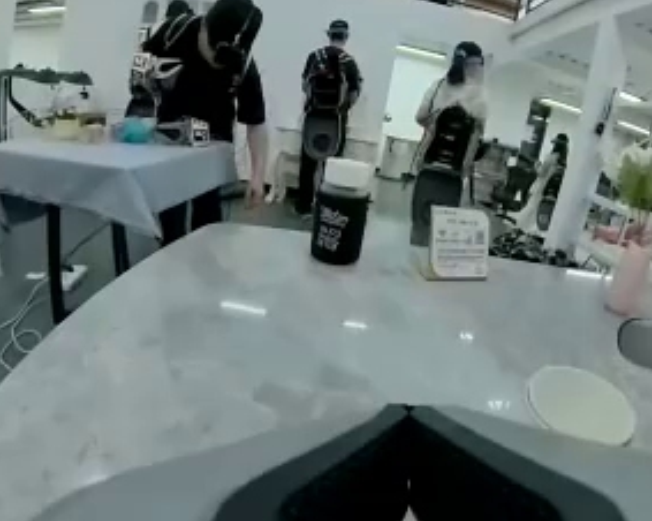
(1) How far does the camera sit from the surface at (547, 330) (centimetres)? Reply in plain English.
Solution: The surface at (547, 330) is at a depth of 41.9 cm.
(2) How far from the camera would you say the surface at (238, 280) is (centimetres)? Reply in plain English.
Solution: The distance between the lens and the surface at (238, 280) is 47.7 cm.
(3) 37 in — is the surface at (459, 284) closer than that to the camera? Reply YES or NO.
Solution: YES
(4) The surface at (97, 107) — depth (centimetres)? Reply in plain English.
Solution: The z-distance from the camera to the surface at (97, 107) is 311.3 cm.
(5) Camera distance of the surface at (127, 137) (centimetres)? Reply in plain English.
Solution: In camera coordinates, the surface at (127, 137) has a depth of 125.2 cm.
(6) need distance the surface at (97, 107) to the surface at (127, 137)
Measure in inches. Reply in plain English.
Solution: The distance separating the surface at (97, 107) and the surface at (127, 137) is roughly 103.0 in.
